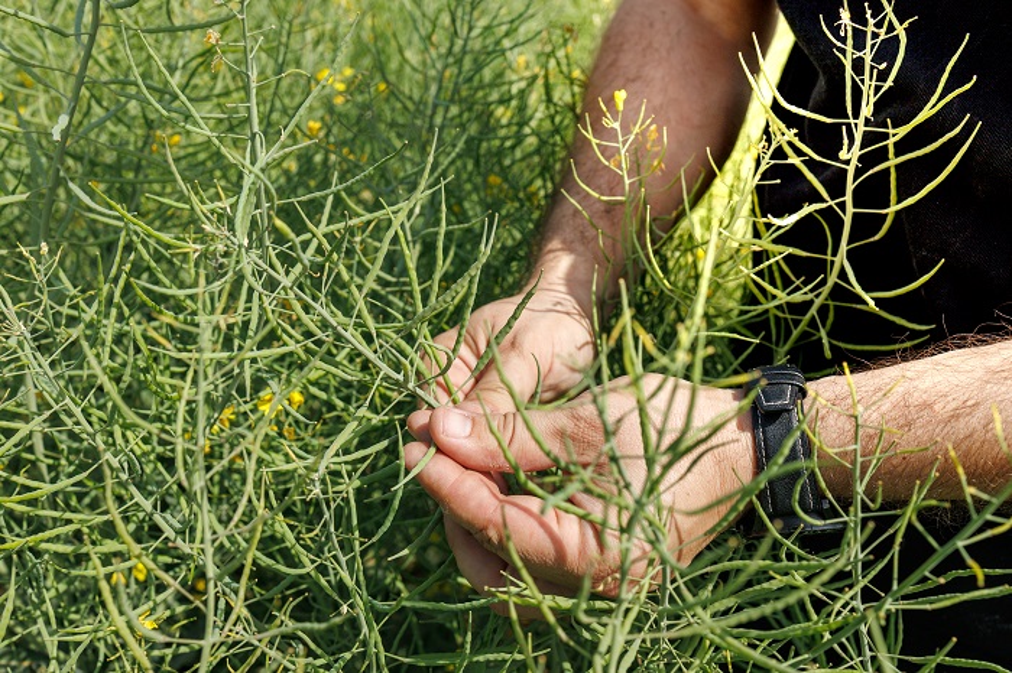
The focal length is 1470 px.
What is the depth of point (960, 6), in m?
0.65
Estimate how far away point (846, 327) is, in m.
0.71
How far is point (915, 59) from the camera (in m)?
0.64
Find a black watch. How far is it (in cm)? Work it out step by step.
Position in the image: (797, 448)
Edge pixels: (768, 367), (803, 532)
Apparent span = sqrt((803 - 768)^2 + (532 - 367)^2) = 169 px
Real span ≈ 6.6 cm
Depth = focal length * real span / apparent span = 1470 * 6.6 / 169 = 57.4 cm
